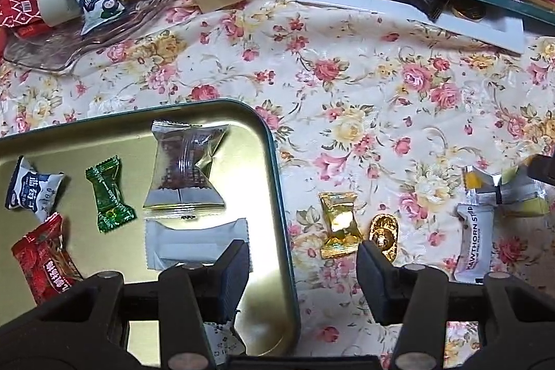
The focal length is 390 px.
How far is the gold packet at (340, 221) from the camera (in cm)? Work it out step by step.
Actual size ≈ 4.9 cm
Edges: (339, 192), (342, 255)
Size in the image = √((342 − 339)² + (255 − 192)²) = 63 px
Distance = focal length × actual size / size in the image = 390 × 4.9 / 63 = 30.3 cm
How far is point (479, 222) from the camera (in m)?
0.282
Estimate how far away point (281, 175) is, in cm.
30.8
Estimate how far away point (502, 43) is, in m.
0.329
